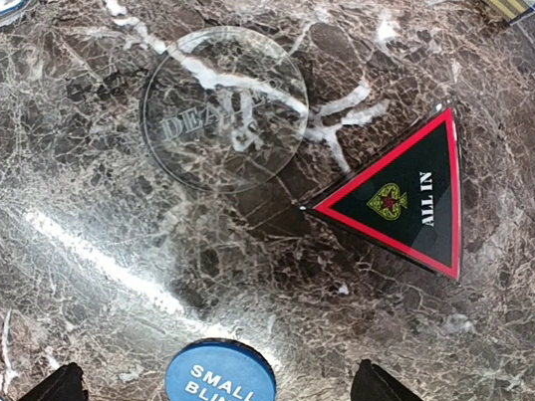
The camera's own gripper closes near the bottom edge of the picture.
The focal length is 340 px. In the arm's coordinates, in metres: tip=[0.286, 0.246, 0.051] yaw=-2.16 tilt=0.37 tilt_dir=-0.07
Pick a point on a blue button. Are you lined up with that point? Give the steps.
Blue button: pixel (219, 381)
Where the gripper would land: (238, 332)
Offset right in the image ≈ -0.007 m
Offset up in the image ≈ -0.023 m
Image right, in the arm's axes = (cos(yaw), sin(yaw)) = (cos(-2.16), sin(-2.16)) = (-0.556, -0.831)
Image up, in the arm's axes = (-sin(yaw), cos(yaw)) = (0.831, -0.556)
Move = offset right × image right + offset up × image up = -0.007 × (-0.556, -0.831) + (-0.023) × (0.831, -0.556) = (-0.015, 0.019) m
Target = tip + move = (0.286, 0.246) + (-0.015, 0.019) = (0.271, 0.265) m
Length of the move = √((-0.015)² + 0.019²) = 0.024 m
Lined up (within 0.02 m)? 0.024 ≥ 0.02, so no
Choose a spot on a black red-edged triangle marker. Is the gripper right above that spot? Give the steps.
Black red-edged triangle marker: pixel (401, 204)
Where the gripper would land: (238, 332)
Offset right in the image ≈ 0.057 m
Offset up in the image ≈ 0.054 m
Image right, in the arm's axes = (cos(yaw), sin(yaw)) = (cos(-2.16), sin(-2.16)) = (-0.556, -0.831)
Image up, in the arm's axes = (-sin(yaw), cos(yaw)) = (0.831, -0.556)
Move = offset right × image right + offset up × image up = 0.057 × (-0.556, -0.831) + 0.054 × (0.831, -0.556) = (0.013, -0.077) m
Target = tip + move = (0.286, 0.246) + (0.013, -0.077) = (0.299, 0.169) m
Length of the move = √(0.013² + (-0.077)²) = 0.078 m
Lined up (within 0.02 m)? 0.078 ≥ 0.02, so no
